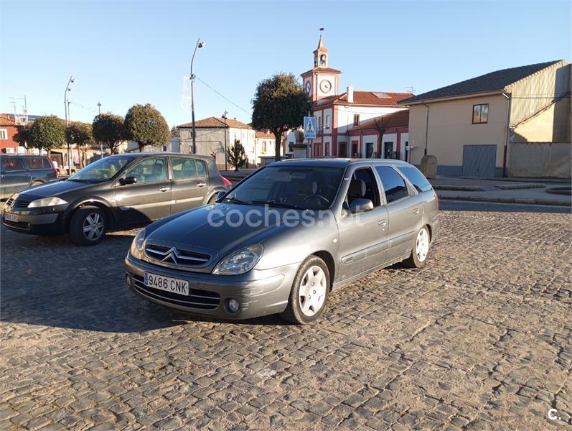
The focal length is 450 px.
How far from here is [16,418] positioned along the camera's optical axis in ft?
9.02

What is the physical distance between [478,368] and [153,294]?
9.22 ft

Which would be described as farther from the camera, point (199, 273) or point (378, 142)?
point (378, 142)

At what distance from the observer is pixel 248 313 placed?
3.80 meters

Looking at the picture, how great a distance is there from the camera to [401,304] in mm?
4891

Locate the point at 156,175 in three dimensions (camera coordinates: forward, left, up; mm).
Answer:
(8703, 2516, 776)

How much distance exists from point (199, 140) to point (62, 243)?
63.4 m

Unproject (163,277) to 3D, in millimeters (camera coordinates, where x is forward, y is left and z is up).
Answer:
(3980, 1093, -553)

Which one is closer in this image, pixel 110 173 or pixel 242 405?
pixel 242 405

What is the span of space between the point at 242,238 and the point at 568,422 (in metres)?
2.68

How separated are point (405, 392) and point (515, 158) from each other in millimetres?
32308

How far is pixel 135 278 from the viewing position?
14.0 feet

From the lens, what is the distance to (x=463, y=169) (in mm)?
34500

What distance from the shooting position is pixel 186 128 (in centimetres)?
6938

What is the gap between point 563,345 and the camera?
390 cm

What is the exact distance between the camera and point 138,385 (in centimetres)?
316

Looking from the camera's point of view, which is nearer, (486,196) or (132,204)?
(132,204)

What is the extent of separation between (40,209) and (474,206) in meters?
12.5

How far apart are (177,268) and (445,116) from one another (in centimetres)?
3581

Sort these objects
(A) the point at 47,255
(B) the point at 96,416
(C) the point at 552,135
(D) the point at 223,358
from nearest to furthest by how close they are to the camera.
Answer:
(B) the point at 96,416
(D) the point at 223,358
(A) the point at 47,255
(C) the point at 552,135

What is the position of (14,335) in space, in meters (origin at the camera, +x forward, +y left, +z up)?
(4.00, 2.43, -1.08)

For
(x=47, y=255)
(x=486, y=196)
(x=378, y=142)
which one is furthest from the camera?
(x=378, y=142)

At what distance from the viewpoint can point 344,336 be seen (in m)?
4.04
